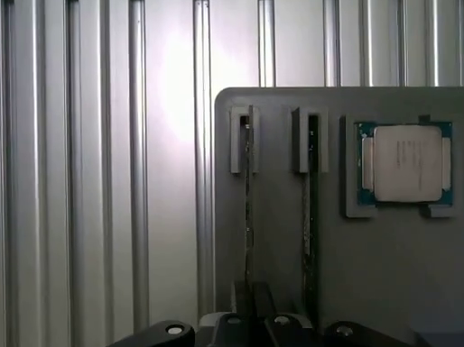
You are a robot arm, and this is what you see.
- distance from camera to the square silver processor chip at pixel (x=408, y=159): 19.3 cm
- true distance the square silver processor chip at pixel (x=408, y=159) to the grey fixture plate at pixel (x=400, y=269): 6.6 cm
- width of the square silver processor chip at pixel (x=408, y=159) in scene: 4.0 cm
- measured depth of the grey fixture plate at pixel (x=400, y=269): 20.7 cm
